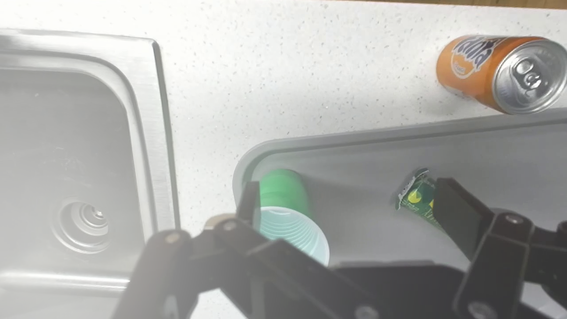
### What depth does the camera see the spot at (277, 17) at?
About 12.5 in from the camera.

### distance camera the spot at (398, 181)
The spot at (398, 181) sits about 14.8 in away.

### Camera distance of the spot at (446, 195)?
It's 5.8 in away.

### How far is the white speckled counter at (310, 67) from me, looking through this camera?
Its depth is about 13.2 in.

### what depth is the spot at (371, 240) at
Depth: 16.0 in.

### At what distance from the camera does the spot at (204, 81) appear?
Maybe 13.6 in.

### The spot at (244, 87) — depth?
13.6 in or so.

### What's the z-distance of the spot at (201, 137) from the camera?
The spot at (201, 137) sits about 14.5 in away.

